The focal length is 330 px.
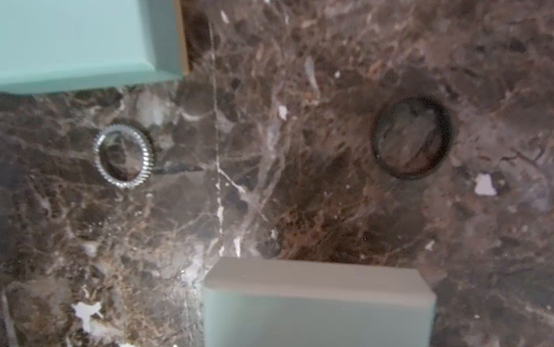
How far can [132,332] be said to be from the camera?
0.126 metres

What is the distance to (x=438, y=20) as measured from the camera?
9.8 cm

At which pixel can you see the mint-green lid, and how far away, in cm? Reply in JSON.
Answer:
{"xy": [316, 332], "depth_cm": 6.9}

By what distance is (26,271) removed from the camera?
5.09 inches

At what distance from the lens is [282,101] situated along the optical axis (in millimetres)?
107

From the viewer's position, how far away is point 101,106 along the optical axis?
0.117 metres

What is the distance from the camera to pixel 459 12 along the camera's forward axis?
97 millimetres

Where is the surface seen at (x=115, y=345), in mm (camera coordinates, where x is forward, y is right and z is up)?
(128, -62, -62)

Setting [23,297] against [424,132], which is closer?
[424,132]

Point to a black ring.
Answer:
[412,138]

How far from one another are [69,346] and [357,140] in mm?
132

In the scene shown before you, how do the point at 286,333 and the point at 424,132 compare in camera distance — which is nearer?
the point at 286,333

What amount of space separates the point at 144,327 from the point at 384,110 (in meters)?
0.113

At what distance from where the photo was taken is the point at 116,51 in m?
0.085

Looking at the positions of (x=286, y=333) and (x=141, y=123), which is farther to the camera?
(x=141, y=123)

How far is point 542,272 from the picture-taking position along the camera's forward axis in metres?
0.100

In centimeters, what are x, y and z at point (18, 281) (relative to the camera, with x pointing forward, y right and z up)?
(13.0, -9.7, -3.9)

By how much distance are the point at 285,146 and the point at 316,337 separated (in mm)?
57

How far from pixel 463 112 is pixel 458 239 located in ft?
0.123

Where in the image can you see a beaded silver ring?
(124, 158)
